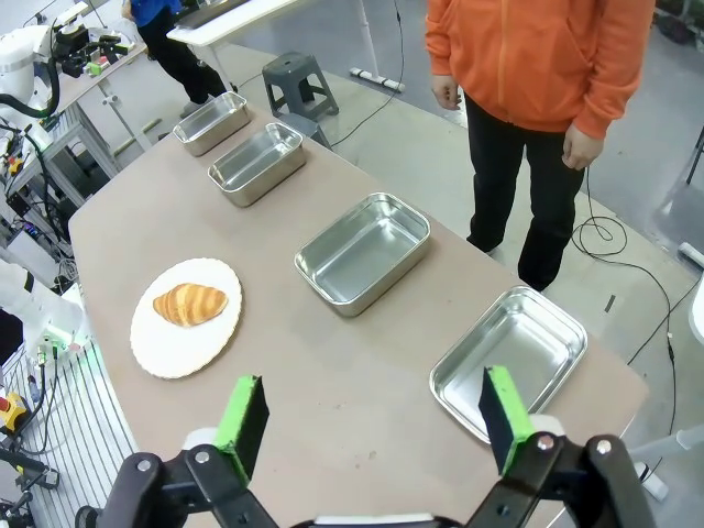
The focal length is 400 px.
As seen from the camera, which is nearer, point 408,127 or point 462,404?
point 462,404

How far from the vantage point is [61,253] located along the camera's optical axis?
2.15 meters

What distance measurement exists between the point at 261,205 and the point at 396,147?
59.46 inches

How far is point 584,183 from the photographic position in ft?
5.48

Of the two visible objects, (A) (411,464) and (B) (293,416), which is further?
(B) (293,416)

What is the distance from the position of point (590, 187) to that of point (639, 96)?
110.1cm

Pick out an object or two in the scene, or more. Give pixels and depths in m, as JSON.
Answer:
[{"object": "grey stool", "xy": [298, 80], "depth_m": 2.064}]

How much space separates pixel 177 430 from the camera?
0.52 m

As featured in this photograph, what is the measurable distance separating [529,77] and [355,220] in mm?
459

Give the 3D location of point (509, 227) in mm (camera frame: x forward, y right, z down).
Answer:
(1631, 685, -199)

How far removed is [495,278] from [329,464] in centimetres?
34.0

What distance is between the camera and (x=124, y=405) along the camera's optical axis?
561 mm

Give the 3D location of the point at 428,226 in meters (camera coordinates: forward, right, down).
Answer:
(0.556, 0.108, -0.067)

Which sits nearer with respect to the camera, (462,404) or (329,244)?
(462,404)

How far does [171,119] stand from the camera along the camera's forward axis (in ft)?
8.85

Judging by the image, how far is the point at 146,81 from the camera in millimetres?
3376

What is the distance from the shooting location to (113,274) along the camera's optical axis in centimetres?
73.3

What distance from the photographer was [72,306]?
85.6 centimetres
